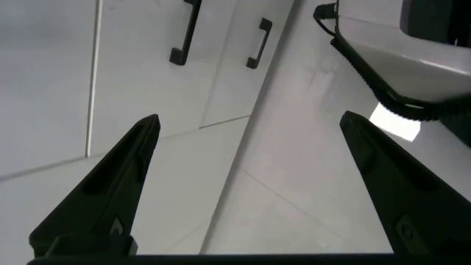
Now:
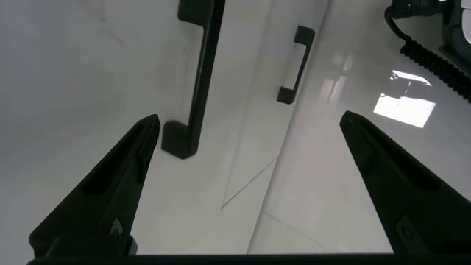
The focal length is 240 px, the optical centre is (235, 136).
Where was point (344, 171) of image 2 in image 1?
[300, 133]
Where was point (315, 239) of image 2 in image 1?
[276, 188]
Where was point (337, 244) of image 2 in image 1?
[291, 192]
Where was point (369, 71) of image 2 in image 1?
[322, 59]
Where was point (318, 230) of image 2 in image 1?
[278, 181]
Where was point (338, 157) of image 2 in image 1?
[297, 122]
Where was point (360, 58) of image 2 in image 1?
[317, 48]
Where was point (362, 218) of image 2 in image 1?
[310, 171]
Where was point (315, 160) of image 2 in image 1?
[280, 124]
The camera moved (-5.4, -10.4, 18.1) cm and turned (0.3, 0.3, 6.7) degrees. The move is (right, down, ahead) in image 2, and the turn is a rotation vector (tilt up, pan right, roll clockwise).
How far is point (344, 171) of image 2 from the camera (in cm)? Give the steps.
Same point in image 1: (300, 133)
Lens distortion: small
With the camera's turn undone = (300, 133) rotated by (-0.3, -0.3, -6.7) degrees = (298, 127)
Disparity in x = 298 - 344 = -46 px
Pixels from centre = 298 - 235 = 63 px
Depth = (focal length * move right - pixels from centre * move ahead) / disparity = (240 * (-5.4) - 63 * 18.1) / (-46) = (-1296 - 1140.3) / (-46) = -2436.3 / (-46) = 53.0 cm
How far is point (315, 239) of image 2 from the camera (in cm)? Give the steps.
Same point in image 1: (276, 188)
Lens distortion: small
With the camera's turn undone = (276, 188) rotated by (-0.3, -0.3, -6.7) degrees = (281, 184)
Disparity in y = 184 - 239 = -55 px
Pixels from centre = 184 - 136 = 48 px
Depth = (focal length * move down - pixels from centre * move ahead) / disparity = (240 * (-10.4) - 48 * 18.1) / (-55) = (-2496 - 868.8) / (-55) = -3364.8 / (-55) = 61.2 cm
